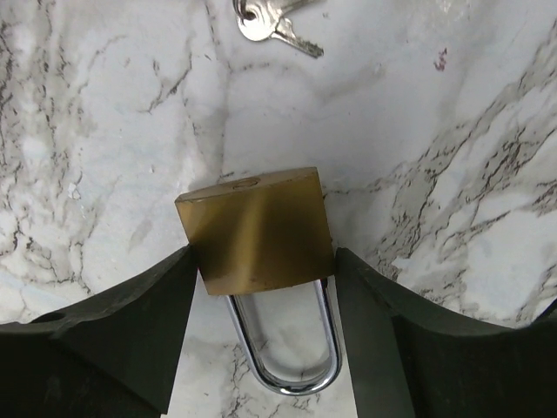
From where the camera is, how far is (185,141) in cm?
13.7

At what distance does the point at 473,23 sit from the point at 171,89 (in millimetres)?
111

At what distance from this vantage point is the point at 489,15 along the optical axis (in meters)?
0.115

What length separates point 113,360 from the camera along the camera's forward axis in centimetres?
7.5

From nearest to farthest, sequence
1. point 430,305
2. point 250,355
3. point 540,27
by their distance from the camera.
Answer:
point 430,305 < point 540,27 < point 250,355

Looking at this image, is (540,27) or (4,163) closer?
(540,27)

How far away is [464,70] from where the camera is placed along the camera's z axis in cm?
12.2

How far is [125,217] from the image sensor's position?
151 millimetres

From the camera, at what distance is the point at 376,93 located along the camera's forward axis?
0.126 metres

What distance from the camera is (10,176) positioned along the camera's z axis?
0.479 feet

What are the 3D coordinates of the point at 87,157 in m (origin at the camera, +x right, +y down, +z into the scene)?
(-0.081, -0.023, 0.141)

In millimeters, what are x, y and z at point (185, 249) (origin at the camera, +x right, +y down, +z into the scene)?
(-38, 15, 137)

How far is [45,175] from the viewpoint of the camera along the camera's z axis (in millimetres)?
145

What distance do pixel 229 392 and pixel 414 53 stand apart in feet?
0.610

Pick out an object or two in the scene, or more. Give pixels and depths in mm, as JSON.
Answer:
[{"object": "single brass padlock", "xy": [257, 231], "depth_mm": 131}]

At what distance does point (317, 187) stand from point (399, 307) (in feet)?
0.193

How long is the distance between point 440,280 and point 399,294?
2.98 inches

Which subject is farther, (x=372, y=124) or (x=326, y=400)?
(x=326, y=400)
